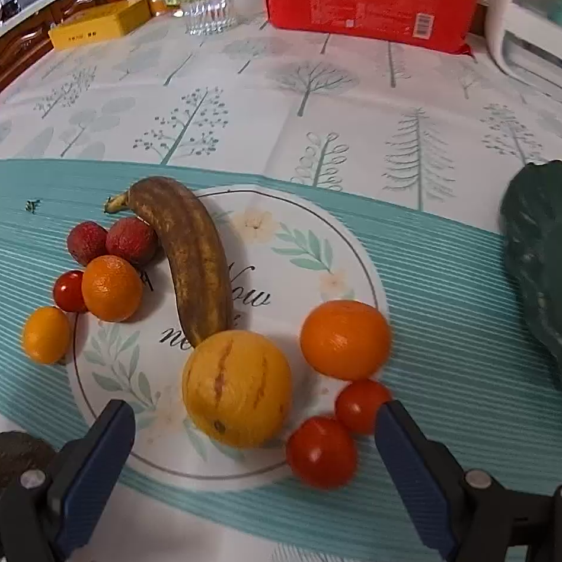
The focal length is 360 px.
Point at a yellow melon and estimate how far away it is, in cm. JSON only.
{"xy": [237, 388], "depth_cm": 14.3}
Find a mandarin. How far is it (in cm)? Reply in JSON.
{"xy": [111, 288], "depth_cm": 19.4}
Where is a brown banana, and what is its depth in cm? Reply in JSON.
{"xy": [194, 254], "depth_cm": 19.7}
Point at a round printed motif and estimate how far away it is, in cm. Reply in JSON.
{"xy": [301, 254], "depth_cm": 22.9}
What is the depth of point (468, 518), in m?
0.064
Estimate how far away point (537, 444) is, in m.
0.158
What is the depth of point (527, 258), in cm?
18.9
